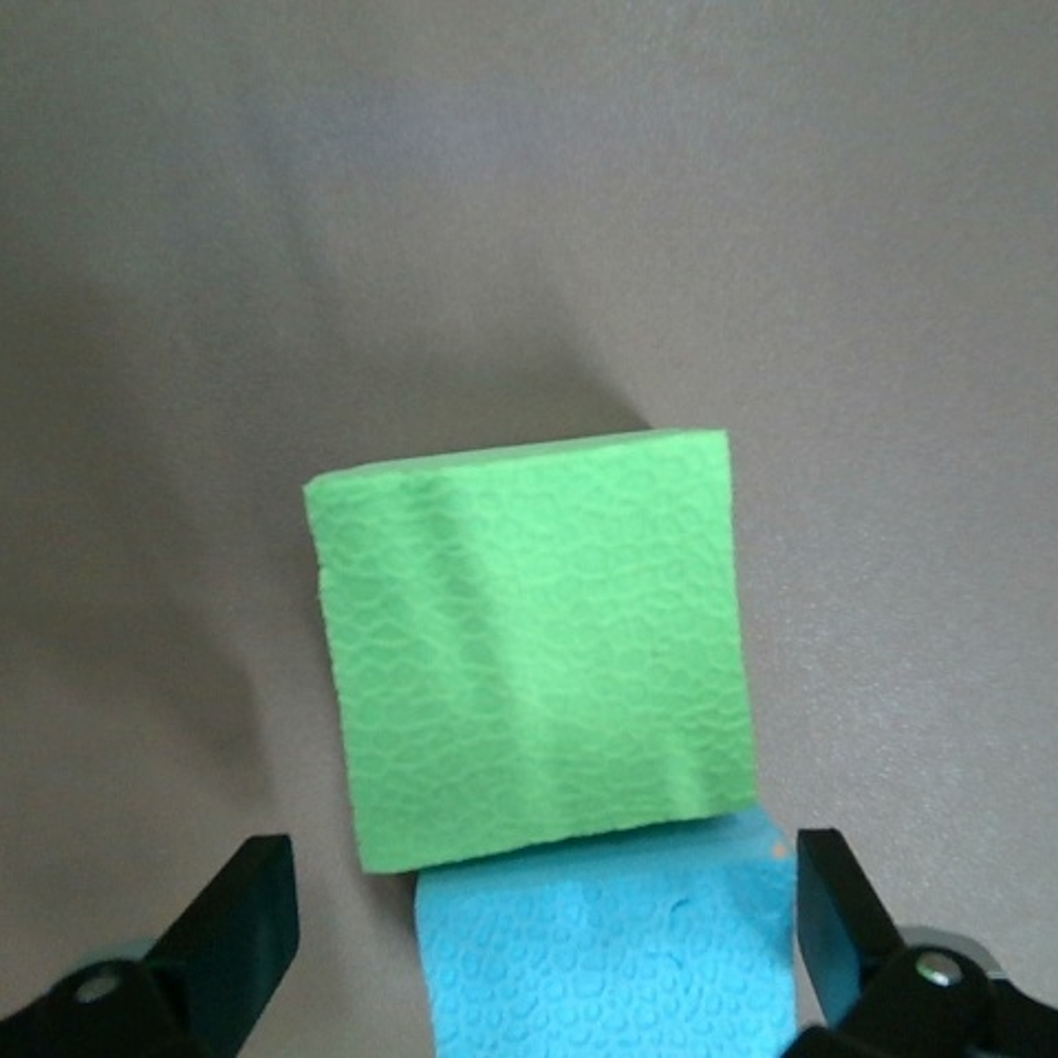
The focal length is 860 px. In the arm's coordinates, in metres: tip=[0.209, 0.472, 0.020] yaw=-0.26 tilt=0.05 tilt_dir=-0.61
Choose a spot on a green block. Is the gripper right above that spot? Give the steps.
Green block: at (534, 629)
Where the gripper would land: (548, 843)
Error right in the image: about -0.001 m
Error up in the image: about 0.049 m
Image right, in the arm's axes = (cos(yaw), sin(yaw)) = (cos(-0.26), sin(-0.26)) = (0.966, -0.257)
Image up, in the arm's axes = (-sin(yaw), cos(yaw)) = (0.257, 0.966)
Move = error right * image right + error up * image up = -0.001 * (0.966, -0.257) + 0.049 * (0.257, 0.966) = (0.012, 0.048) m
Goal = tip + move = (0.209, 0.472) + (0.012, 0.048) = (0.221, 0.520) m
Distance to move = sqrt(0.012^2 + 0.048^2) = 0.049 m
Lined up (within 0.02 m)? 0.049 >= 0.02, so no
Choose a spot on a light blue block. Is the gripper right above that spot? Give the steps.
Light blue block: at (640, 942)
Where the gripper would land: (548, 843)
Error right in the image: about 0.015 m
Error up in the image: about -0.001 m
Image right, in the arm's axes = (cos(yaw), sin(yaw)) = (cos(-0.26), sin(-0.26)) = (0.966, -0.257)
Image up, in the arm's axes = (-sin(yaw), cos(yaw)) = (0.257, 0.966)
Move = error right * image right + error up * image up = 0.015 * (0.966, -0.257) + (-0.001) * (0.257, 0.966) = (0.014, -0.005) m
Goal = tip + move = (0.209, 0.472) + (0.014, -0.005) = (0.223, 0.467) m
Distance to move = sqrt(0.014^2 + (-0.005)^2) = 0.015 m
Lined up (within 0.02 m)? 0.015 < 0.02, so yes
